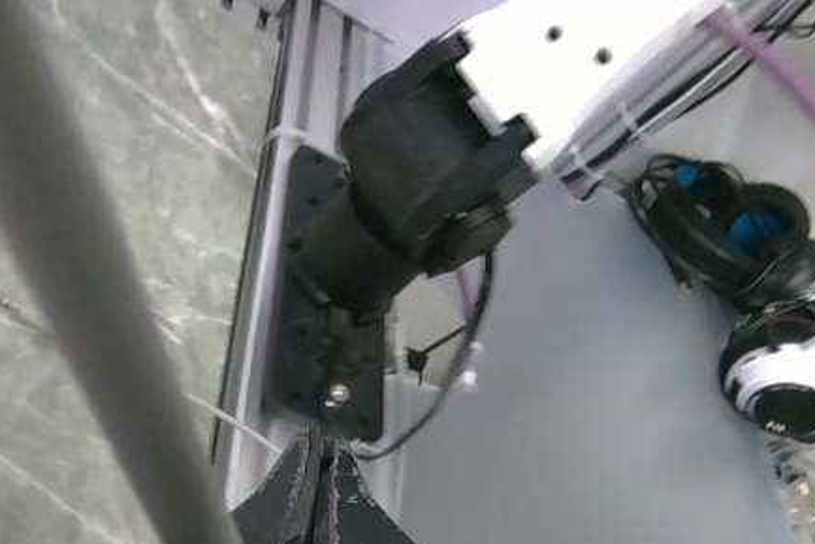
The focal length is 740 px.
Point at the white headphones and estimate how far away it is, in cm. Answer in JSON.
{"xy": [791, 369], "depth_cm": 58.5}
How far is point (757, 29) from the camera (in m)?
0.543
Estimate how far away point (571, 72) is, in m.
0.303
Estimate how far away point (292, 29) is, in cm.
55.8
